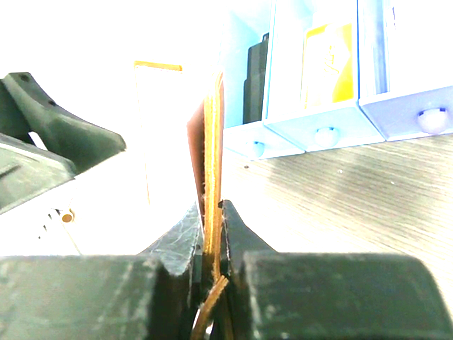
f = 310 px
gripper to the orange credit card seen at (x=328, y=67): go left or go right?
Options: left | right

right

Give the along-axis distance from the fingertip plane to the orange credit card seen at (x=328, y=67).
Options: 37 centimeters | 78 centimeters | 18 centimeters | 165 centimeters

18 centimeters

